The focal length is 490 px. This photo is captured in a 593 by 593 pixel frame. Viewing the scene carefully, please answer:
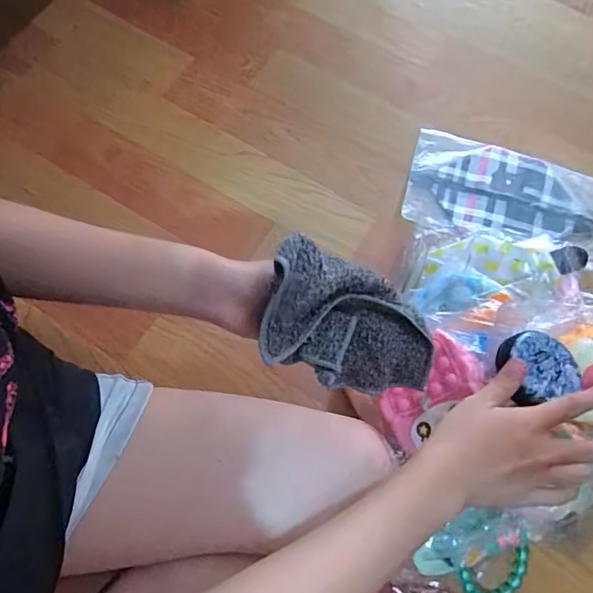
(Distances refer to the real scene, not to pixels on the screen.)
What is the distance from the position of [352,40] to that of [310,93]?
0.377ft

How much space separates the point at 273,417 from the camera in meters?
0.462

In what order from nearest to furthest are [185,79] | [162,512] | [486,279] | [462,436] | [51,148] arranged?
1. [462,436]
2. [162,512]
3. [486,279]
4. [51,148]
5. [185,79]

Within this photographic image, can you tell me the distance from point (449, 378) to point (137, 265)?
287 mm

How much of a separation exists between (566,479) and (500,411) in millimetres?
69

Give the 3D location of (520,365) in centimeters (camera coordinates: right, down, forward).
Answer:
(18.1, 5.6, 40.1)

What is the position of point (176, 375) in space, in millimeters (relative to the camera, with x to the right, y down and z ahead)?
(-140, 92, 576)

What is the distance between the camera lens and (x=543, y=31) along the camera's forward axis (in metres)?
0.737

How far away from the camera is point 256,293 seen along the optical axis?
352 mm

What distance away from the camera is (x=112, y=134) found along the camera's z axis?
2.174ft

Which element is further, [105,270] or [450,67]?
[450,67]

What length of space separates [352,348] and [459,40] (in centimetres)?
58.2

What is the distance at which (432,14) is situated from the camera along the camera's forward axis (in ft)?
2.474

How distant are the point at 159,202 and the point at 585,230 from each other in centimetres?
55.0

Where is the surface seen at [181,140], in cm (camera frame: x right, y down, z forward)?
(-15.8, -21.4, 67.5)

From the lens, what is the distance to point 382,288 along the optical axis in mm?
382

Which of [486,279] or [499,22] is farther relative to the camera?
[499,22]

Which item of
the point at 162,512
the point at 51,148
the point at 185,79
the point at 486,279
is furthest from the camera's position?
the point at 185,79

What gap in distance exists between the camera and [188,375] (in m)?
0.577

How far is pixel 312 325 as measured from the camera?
0.356 m

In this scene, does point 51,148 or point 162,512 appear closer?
point 162,512

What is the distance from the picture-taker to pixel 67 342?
22.68 inches

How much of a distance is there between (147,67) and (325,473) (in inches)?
23.97
